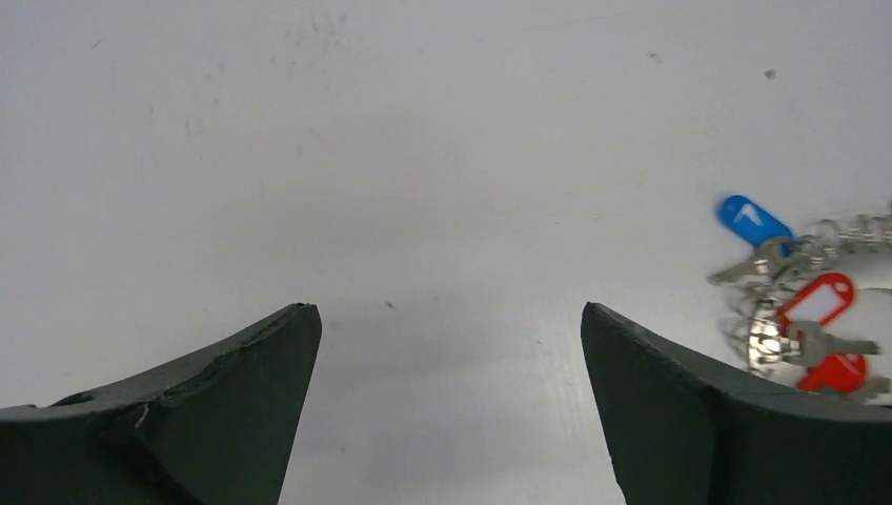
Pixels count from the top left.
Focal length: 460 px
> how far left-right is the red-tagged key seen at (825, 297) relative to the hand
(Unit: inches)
right: 8.4
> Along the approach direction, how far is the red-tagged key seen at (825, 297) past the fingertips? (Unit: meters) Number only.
0.066
